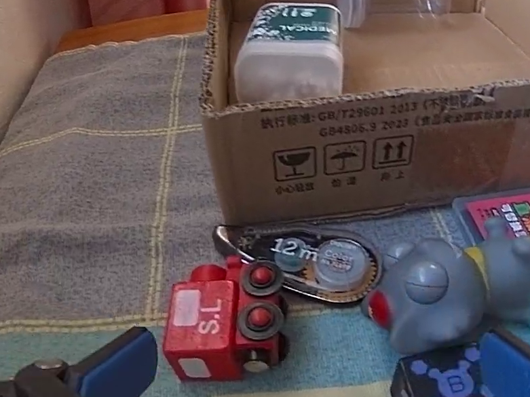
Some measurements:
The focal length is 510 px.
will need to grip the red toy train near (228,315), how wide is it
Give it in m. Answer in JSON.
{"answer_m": 0.05}
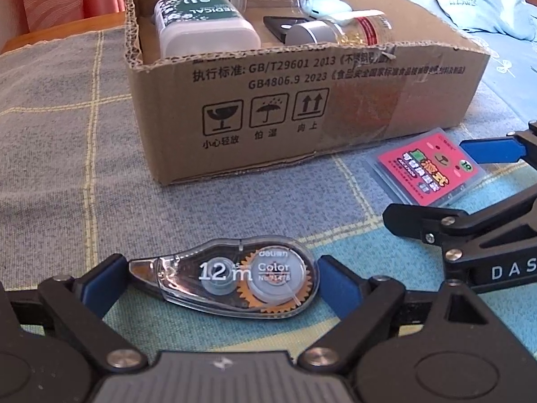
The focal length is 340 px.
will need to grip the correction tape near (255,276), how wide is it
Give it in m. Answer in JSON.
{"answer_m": 0.03}
